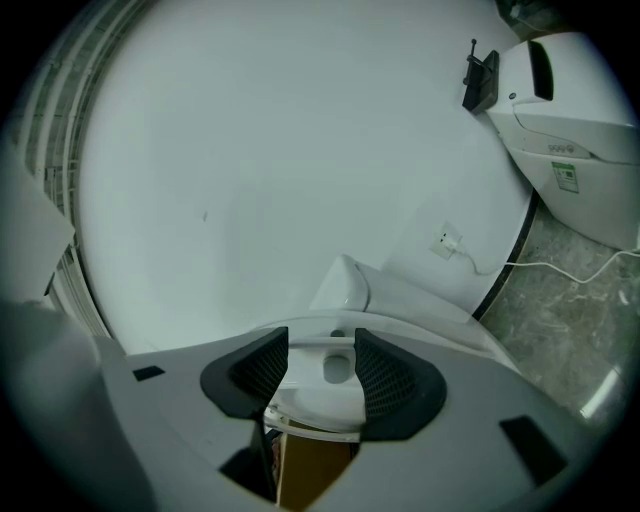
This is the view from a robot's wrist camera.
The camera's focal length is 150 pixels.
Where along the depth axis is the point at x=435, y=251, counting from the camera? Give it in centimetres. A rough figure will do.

36 centimetres

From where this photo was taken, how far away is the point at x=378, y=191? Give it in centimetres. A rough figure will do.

32 centimetres

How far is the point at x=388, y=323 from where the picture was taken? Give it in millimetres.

146 millimetres

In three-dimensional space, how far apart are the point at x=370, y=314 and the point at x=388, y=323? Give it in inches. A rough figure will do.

1 inch

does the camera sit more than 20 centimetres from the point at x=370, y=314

no

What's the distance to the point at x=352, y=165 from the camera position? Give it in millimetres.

307 millimetres

